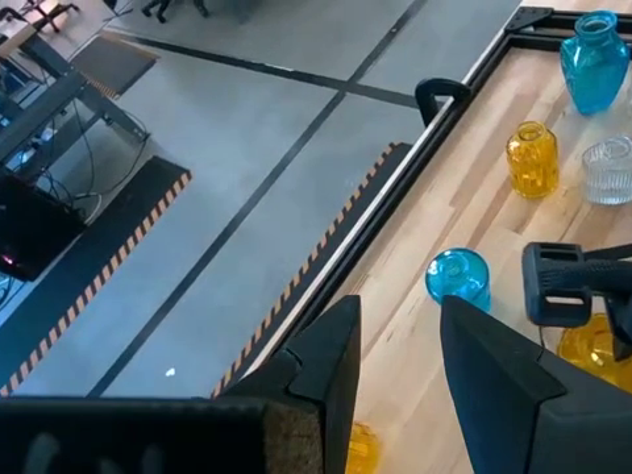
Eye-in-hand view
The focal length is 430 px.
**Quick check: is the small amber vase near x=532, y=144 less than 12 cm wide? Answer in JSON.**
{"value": true}

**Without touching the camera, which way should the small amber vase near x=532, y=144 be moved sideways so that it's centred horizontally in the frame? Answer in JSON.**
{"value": "left"}

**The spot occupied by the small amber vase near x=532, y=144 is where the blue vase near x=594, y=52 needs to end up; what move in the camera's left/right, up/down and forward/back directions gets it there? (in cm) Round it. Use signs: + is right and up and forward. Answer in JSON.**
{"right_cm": -9, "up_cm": -12, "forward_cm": -3}

